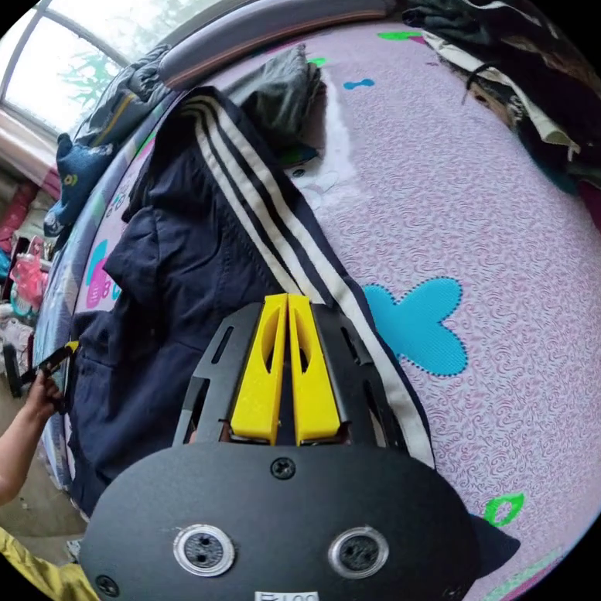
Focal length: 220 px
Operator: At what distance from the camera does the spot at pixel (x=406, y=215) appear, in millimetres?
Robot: Depth: 179 millimetres.
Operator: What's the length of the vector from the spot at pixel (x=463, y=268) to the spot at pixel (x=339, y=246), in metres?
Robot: About 0.110 metres apart.
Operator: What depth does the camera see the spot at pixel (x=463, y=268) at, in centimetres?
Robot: That's 15.1 centimetres.
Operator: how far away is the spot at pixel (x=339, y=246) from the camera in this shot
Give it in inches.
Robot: I'd estimate 7.7 inches.
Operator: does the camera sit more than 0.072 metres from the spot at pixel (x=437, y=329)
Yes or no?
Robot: yes
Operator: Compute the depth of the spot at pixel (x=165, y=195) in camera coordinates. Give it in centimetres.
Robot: That's 24.9 centimetres.
